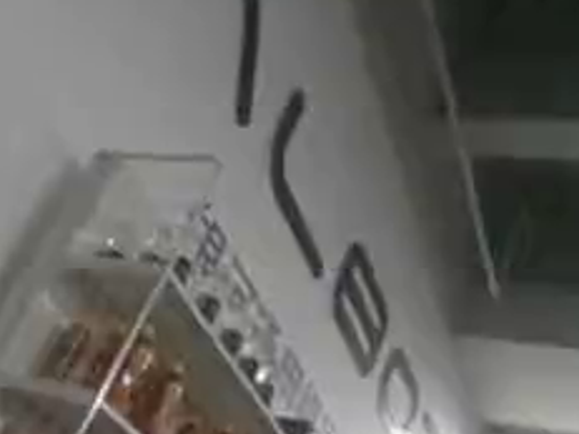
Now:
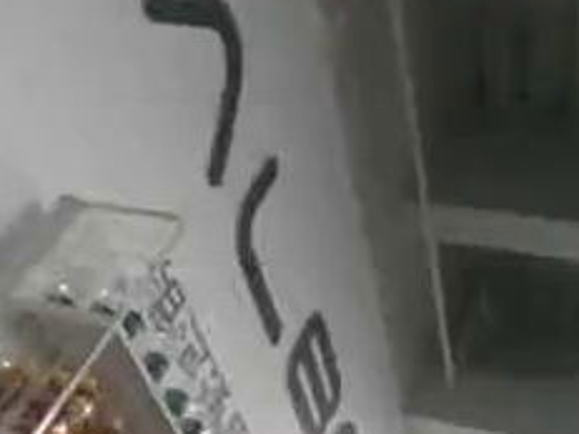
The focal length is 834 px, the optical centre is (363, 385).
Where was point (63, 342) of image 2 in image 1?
[118, 295]
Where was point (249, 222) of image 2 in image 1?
[281, 157]
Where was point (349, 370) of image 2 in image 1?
[394, 295]
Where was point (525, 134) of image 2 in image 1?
[550, 34]
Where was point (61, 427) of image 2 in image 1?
[126, 377]
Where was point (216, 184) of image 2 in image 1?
[245, 122]
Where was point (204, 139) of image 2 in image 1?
[229, 78]
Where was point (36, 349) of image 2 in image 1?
[93, 304]
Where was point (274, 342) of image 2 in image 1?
[317, 275]
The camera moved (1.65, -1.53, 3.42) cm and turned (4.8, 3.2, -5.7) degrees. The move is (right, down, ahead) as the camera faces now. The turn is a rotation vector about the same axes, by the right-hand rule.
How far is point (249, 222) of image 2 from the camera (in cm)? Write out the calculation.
In image 1: (281, 157)
Lens distortion: small
Corrected for the turn = (281, 157) rotated by (-4.8, -3.2, 5.7) degrees = (255, 220)
Parallax in x = 255 - 249 = 6 px, too small to triangulate
Depth by eye: about 288.8 cm
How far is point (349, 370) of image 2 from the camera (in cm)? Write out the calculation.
In image 1: (394, 295)
Lens distortion: small
Corrected for the turn = (394, 295) rotated by (-4.8, -3.2, 5.7) degrees = (353, 366)
Parallax in x = 353 - 349 = 4 px, too small to triangulate
Depth by eye: about 414.7 cm
